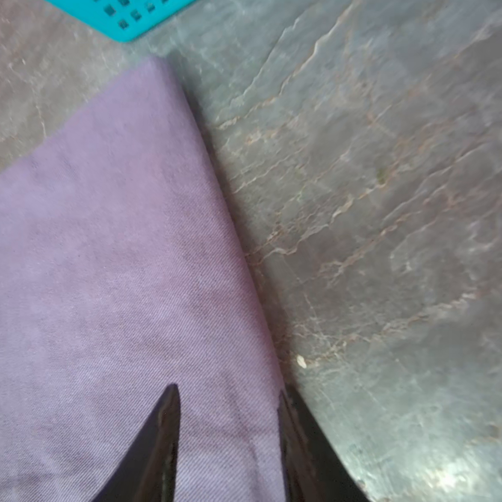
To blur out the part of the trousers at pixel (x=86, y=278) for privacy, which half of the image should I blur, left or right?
Left.

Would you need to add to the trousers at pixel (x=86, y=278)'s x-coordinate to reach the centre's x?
Yes.

